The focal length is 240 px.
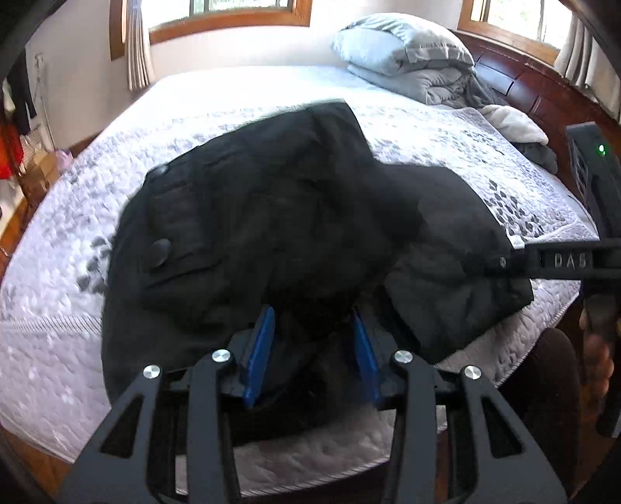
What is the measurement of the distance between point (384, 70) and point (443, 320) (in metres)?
1.139

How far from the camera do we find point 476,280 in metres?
0.176

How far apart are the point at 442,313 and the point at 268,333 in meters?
0.136

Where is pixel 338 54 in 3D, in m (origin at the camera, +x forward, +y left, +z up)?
(1.074, -0.158, 1.239)

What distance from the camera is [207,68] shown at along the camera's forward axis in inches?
51.33

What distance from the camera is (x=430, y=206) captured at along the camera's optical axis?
0.213 m

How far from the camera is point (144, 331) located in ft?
0.377

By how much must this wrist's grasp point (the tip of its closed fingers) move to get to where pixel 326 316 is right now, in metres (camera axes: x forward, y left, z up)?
(0.008, -0.009, -0.001)

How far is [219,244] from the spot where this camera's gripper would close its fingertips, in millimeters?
70

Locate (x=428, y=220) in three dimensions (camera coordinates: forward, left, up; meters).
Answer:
(0.201, -0.107, 0.032)

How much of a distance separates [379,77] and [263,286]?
3.994ft

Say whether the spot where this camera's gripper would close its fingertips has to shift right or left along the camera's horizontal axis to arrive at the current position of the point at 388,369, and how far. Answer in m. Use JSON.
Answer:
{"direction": "right", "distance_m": 0.026}

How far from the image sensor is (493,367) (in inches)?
6.76

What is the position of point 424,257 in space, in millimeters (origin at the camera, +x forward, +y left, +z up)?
(180, -92, -2)

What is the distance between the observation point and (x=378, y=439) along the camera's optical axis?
135mm

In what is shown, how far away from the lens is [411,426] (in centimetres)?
4.4

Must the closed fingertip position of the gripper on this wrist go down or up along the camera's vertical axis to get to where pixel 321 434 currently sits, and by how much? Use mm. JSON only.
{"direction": "down", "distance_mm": 91}

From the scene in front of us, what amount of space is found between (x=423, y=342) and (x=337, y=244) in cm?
9.5

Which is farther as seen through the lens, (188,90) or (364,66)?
(364,66)

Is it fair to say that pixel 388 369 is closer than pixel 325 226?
Yes

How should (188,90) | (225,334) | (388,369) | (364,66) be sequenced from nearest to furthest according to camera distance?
(388,369)
(225,334)
(188,90)
(364,66)

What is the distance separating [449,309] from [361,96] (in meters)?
0.867

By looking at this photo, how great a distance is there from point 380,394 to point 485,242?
8.17 inches

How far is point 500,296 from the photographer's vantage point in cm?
16.8

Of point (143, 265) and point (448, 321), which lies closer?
point (143, 265)

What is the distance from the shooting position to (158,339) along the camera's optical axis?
11.5cm

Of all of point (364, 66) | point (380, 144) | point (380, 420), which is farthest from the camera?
point (364, 66)
